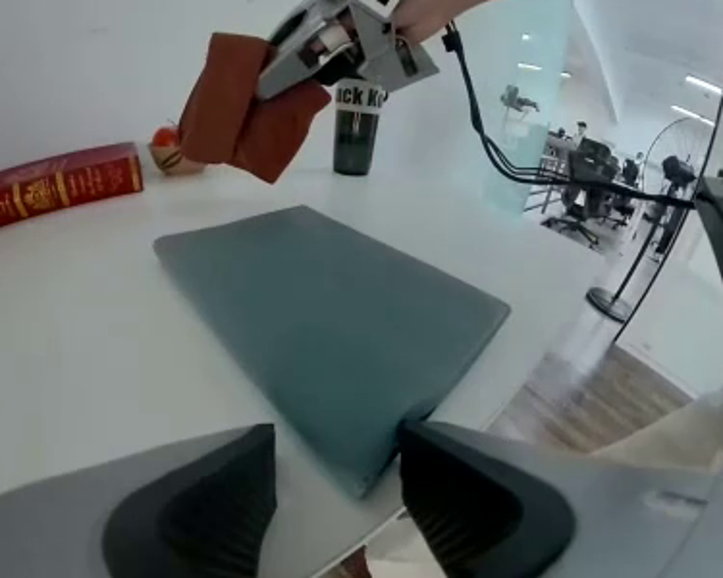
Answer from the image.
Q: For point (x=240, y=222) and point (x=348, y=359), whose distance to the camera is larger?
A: Point (x=240, y=222).
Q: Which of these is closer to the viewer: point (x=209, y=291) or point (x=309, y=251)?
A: Point (x=209, y=291).
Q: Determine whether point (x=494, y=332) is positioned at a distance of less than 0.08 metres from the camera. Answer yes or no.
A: No.
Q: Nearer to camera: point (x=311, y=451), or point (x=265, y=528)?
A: Point (x=265, y=528).
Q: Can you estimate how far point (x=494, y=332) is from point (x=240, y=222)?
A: 0.225 metres.
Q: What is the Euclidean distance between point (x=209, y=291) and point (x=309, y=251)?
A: 0.084 metres.
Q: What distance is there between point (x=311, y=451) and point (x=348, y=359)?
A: 0.048 metres.
